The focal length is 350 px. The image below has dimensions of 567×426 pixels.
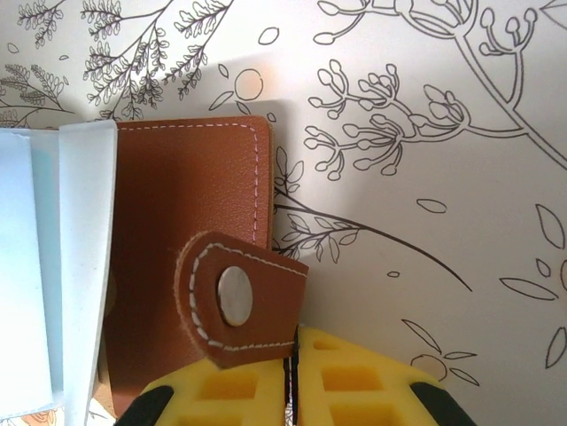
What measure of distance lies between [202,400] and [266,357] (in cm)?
1.6

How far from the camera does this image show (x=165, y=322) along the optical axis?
10.1cm

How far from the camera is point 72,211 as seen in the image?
0.089 meters

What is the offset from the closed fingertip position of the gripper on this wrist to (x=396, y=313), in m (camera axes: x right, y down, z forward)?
(0.027, -0.010, -0.004)

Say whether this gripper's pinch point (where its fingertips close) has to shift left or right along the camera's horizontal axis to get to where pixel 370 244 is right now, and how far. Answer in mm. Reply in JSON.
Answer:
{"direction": "right", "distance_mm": 21}

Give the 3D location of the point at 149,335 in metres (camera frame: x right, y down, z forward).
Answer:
(-0.041, 0.037, 0.104)

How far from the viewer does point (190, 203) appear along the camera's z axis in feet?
0.311

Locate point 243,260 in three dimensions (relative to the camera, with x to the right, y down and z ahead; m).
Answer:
(-0.008, 0.009, 0.062)

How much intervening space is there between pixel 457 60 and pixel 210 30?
6.8 centimetres

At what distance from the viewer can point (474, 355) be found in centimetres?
8.3

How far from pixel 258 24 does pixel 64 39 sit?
0.079 meters

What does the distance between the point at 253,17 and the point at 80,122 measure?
0.247 ft

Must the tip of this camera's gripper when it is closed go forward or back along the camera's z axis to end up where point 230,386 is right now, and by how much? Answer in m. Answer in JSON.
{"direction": "back", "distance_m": 0.023}

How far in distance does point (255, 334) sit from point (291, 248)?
1.44 inches

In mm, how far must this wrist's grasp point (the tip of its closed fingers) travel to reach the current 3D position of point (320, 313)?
12

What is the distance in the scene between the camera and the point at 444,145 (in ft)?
0.263

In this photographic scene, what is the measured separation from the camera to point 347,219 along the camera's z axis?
0.299ft

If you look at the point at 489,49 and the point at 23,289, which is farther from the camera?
the point at 23,289

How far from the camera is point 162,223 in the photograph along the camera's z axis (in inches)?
3.91

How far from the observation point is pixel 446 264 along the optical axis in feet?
0.272

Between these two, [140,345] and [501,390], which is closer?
[501,390]

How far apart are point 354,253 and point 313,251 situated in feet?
0.038

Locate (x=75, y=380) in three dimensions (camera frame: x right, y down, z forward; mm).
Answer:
(-59, 47, 96)

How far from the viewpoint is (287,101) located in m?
0.094
